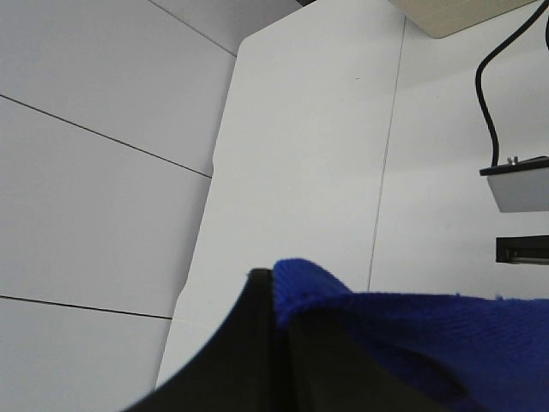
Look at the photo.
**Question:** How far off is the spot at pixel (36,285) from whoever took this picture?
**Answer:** Somewhere near 869 millimeters.

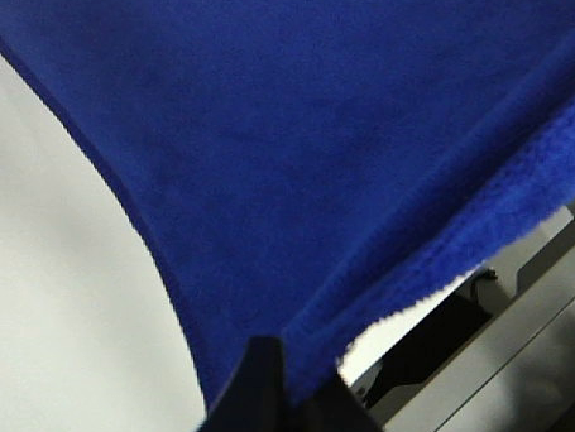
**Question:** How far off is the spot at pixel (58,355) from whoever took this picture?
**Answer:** Somewhere near 316 millimeters.

